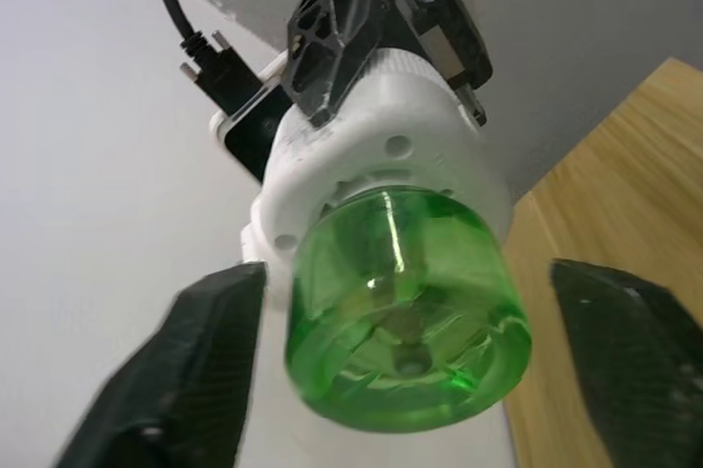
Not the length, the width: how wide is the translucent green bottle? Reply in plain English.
I'd say 4.4 cm.
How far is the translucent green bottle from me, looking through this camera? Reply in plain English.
9.4 cm, roughly.
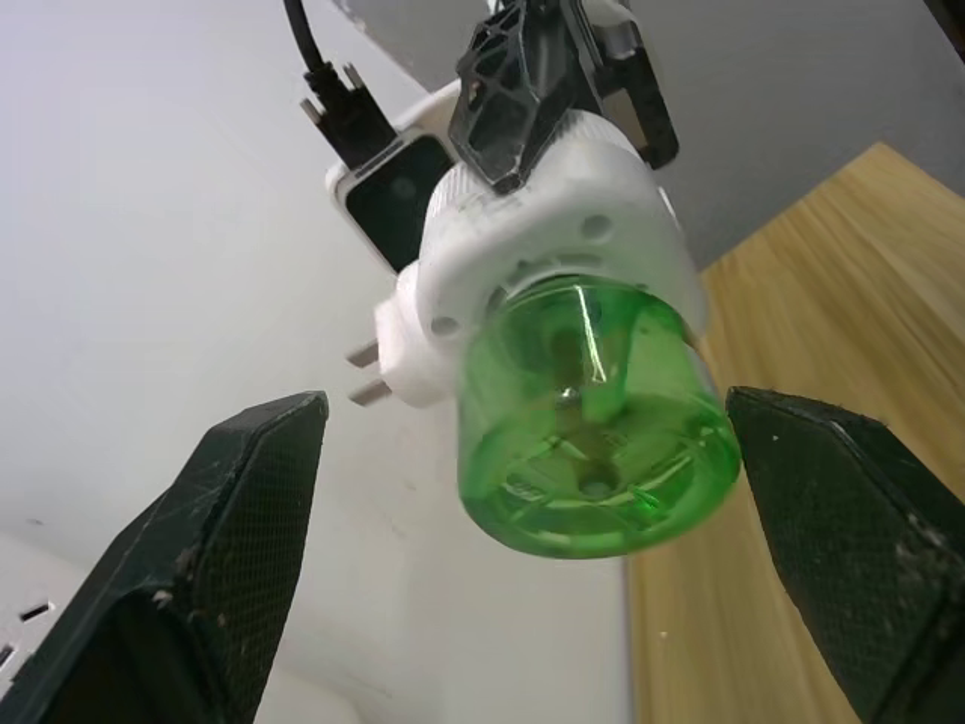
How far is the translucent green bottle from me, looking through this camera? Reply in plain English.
9.7 cm, roughly.
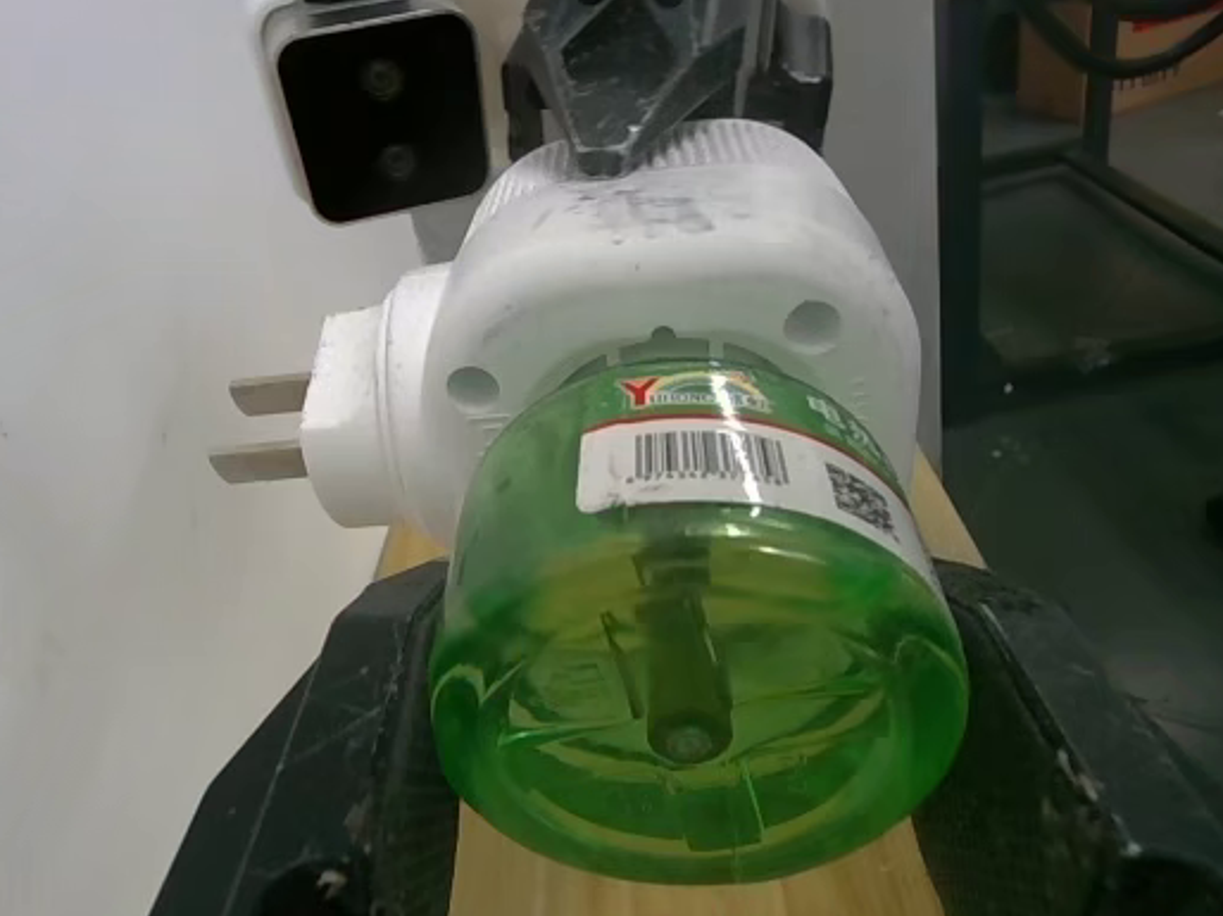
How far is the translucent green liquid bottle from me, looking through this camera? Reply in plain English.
7.1 cm, roughly.
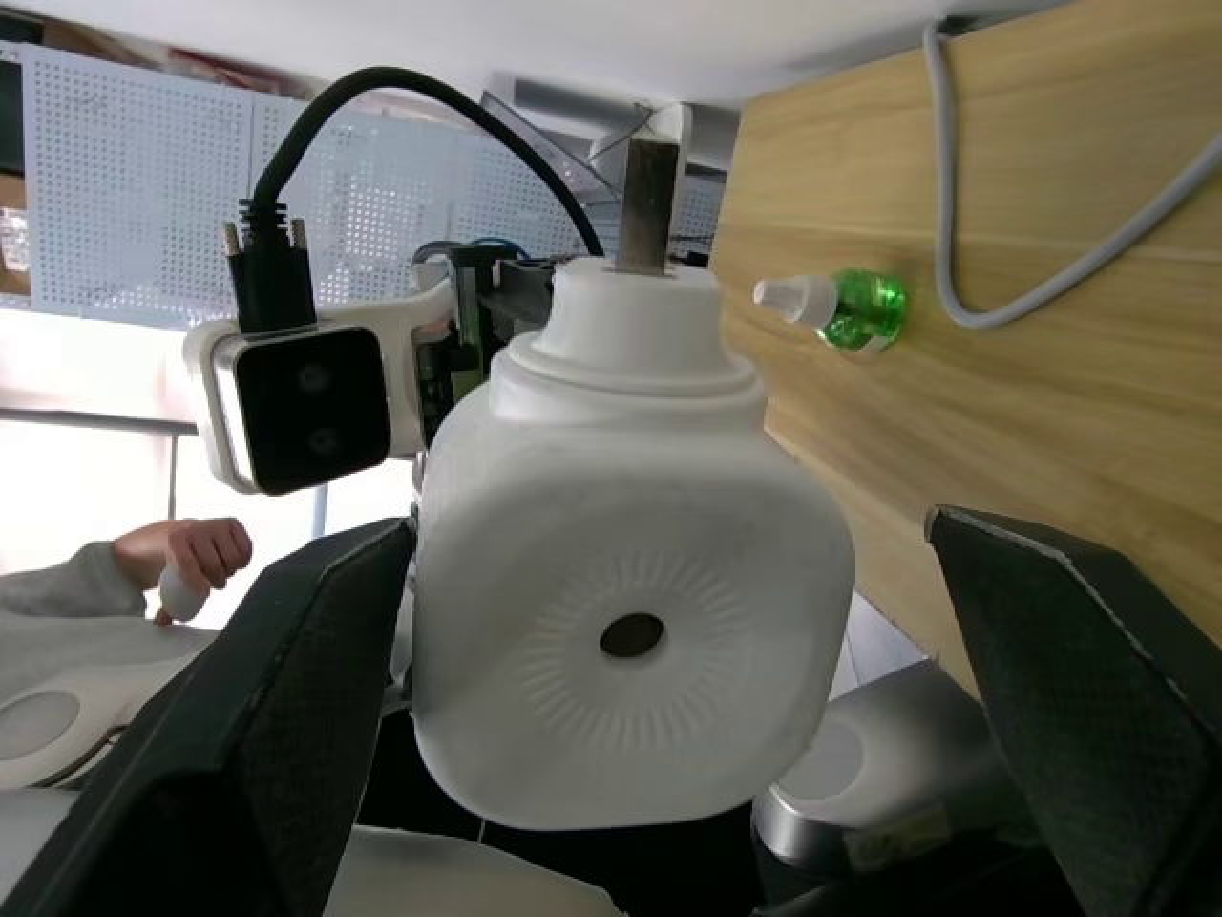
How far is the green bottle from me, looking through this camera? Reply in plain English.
38.6 cm, roughly.
